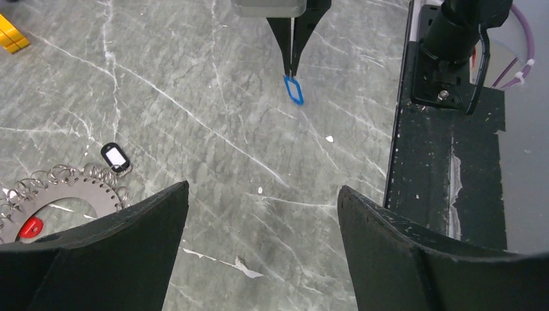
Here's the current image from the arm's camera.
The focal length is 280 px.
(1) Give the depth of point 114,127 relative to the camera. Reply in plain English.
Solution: 36.6 centimeters.
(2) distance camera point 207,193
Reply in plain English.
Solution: That's 31.8 centimeters.
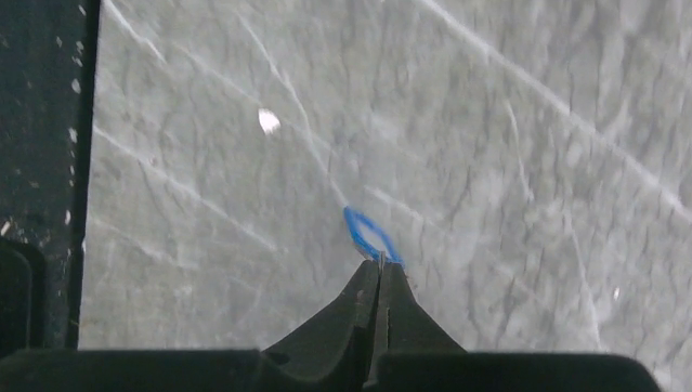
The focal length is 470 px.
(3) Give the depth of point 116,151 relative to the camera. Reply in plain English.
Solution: 21.7 centimeters.
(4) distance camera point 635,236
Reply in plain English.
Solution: That's 20.5 centimeters.
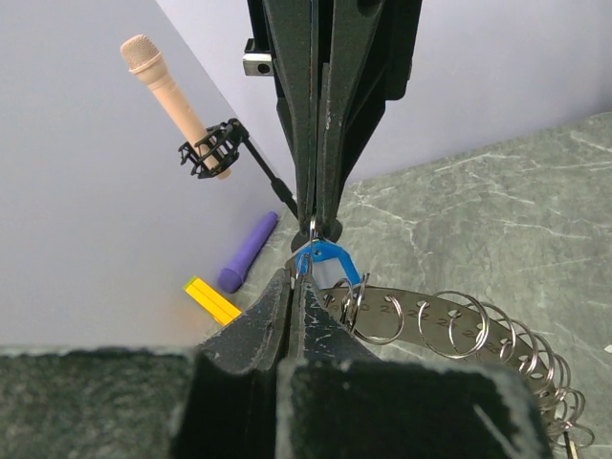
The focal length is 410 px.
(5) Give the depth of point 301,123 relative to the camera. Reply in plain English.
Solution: 14.5 centimeters.
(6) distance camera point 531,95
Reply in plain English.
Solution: That's 68.7 centimeters.
